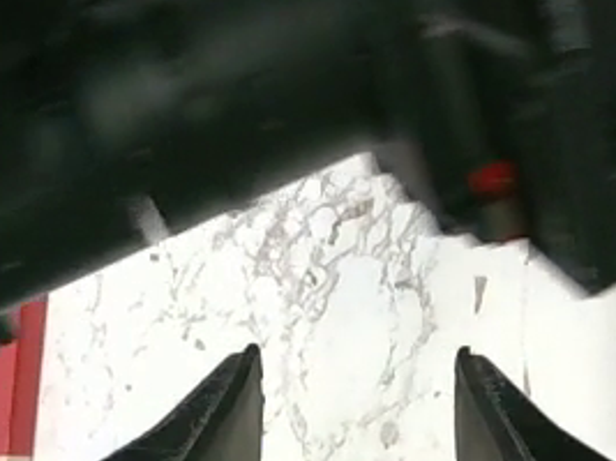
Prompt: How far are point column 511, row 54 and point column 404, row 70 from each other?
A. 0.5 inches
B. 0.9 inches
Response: B

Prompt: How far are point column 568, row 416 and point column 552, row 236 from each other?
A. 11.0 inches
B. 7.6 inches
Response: A

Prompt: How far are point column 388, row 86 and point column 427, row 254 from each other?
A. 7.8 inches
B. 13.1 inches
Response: B

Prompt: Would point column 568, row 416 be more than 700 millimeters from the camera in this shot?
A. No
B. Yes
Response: A

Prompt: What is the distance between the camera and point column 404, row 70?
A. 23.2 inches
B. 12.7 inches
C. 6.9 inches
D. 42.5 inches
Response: C

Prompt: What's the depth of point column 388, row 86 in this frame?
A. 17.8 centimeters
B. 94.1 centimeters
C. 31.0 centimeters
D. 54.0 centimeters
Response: A

